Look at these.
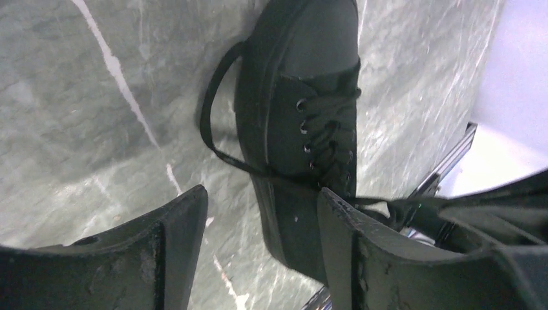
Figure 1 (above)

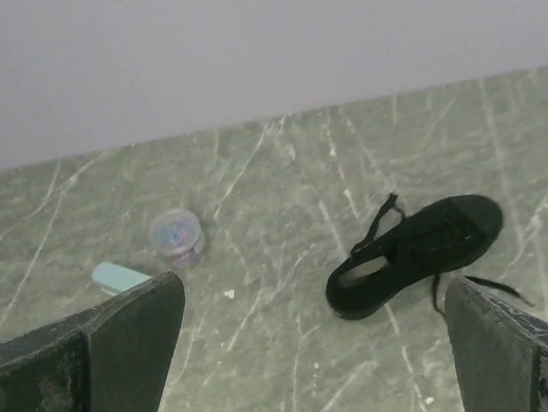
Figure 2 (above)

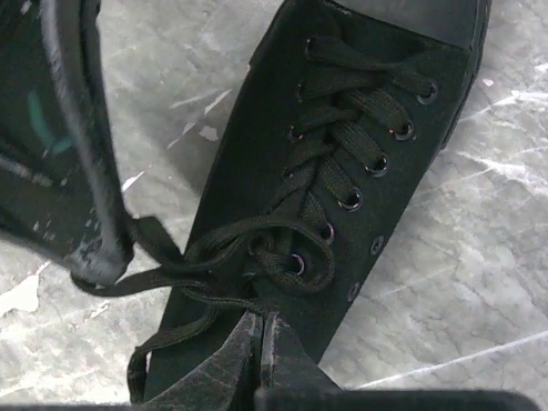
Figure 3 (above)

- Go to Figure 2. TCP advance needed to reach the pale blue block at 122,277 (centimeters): 20.1
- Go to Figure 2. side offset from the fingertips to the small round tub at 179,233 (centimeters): left by 17.6
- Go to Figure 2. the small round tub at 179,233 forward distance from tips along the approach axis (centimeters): 25.4
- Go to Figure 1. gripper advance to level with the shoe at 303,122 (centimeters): 4.7
